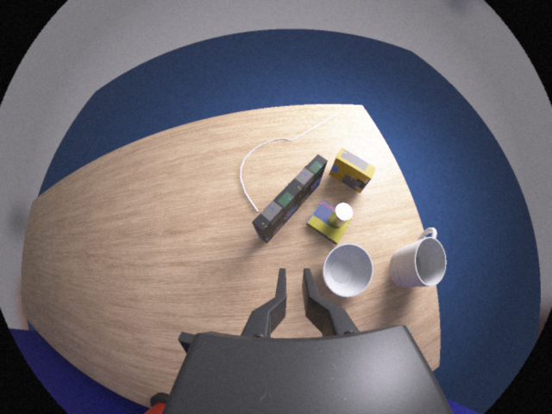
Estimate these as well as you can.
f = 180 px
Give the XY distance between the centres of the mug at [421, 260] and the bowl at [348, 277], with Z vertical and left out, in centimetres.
13.7

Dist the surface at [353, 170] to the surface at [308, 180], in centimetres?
10.4

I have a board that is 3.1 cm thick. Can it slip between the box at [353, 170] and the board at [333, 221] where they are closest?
yes

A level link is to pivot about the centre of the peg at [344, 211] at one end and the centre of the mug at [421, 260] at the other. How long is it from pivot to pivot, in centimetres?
17.3

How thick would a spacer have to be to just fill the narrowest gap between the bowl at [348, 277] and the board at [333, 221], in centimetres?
1.2

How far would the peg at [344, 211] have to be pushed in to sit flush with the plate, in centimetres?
4.7

